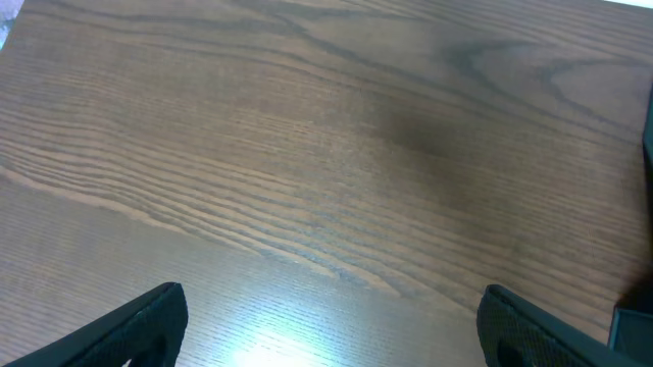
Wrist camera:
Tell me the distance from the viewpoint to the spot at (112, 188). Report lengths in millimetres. It's roughly 346 millimetres from the lens.
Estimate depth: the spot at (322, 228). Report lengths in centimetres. 32.5 centimetres, roughly.
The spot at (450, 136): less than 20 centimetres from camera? Nope.
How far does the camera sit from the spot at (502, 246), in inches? Somewhere near 12.3 inches.
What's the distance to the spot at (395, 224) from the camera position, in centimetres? Looks like 32.1 centimetres.
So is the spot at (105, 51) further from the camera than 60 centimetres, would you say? Nope.
